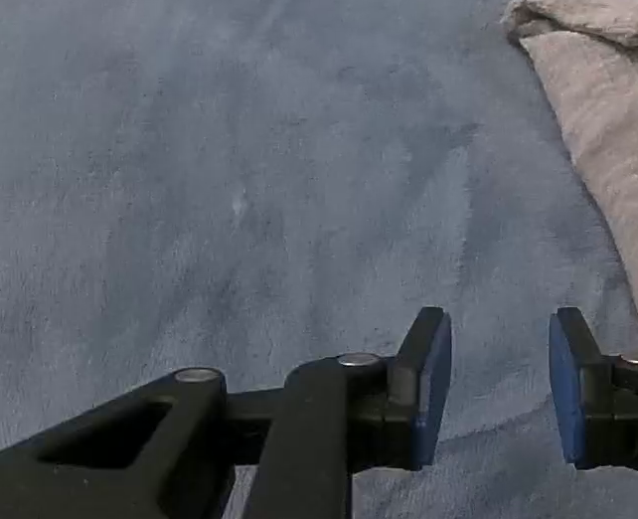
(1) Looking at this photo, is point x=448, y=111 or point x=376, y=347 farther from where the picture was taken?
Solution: point x=448, y=111
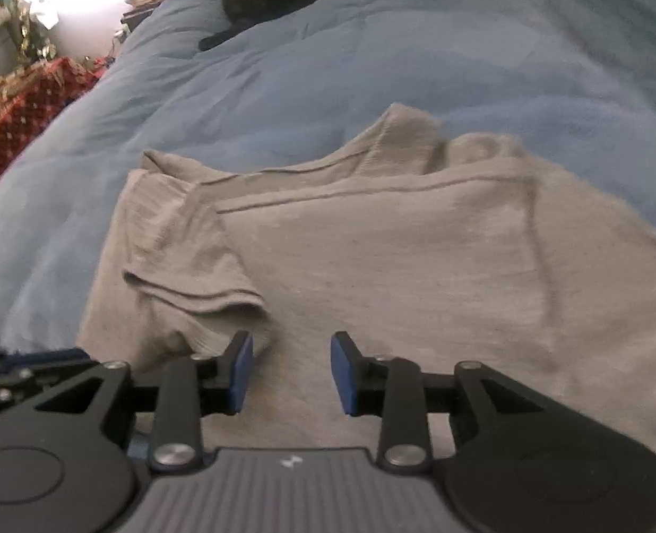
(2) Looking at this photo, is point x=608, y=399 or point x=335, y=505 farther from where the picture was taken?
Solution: point x=608, y=399
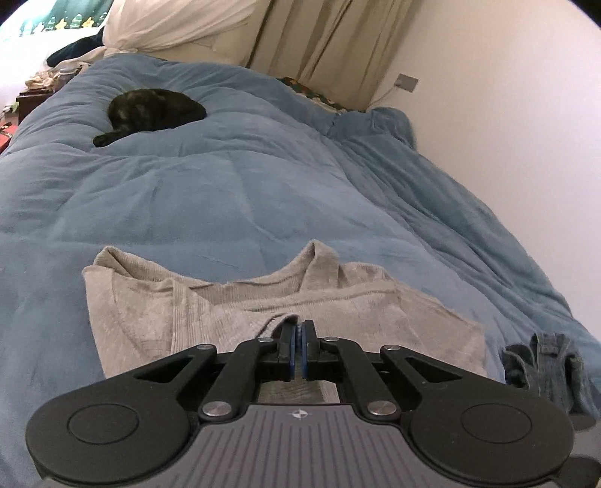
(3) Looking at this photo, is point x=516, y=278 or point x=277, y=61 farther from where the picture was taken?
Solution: point x=277, y=61
